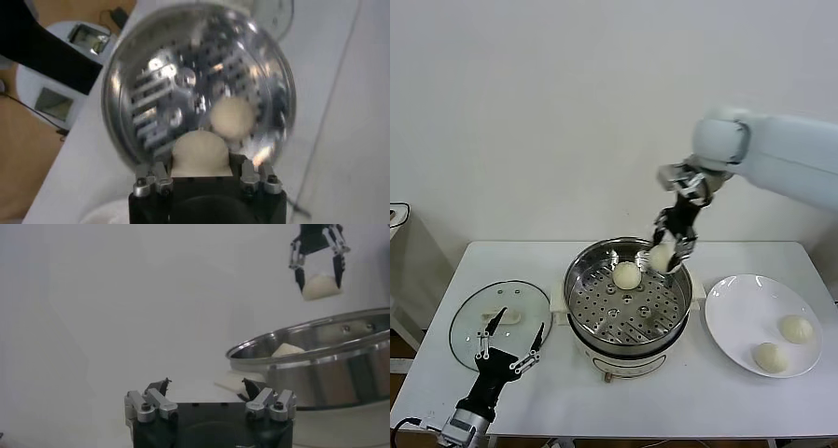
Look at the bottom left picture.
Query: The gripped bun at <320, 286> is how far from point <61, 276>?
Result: 24.6 inches
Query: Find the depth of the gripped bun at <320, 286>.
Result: 15.1 inches
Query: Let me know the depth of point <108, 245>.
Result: 22.3 inches
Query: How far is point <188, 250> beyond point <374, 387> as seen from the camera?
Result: 16.6 inches
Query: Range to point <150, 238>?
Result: 23.6 inches
